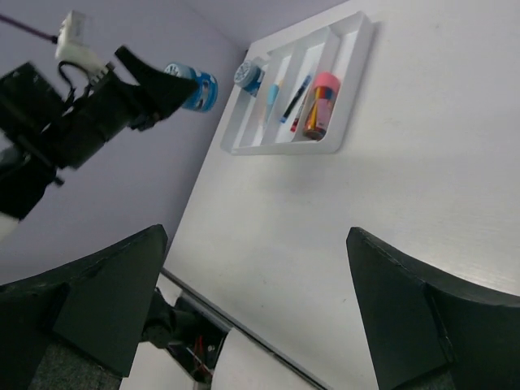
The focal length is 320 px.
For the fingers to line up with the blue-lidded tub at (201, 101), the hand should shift 97 mm left.
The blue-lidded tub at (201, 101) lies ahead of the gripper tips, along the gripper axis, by 336 mm.
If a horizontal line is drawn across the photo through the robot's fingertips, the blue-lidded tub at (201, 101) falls above it.
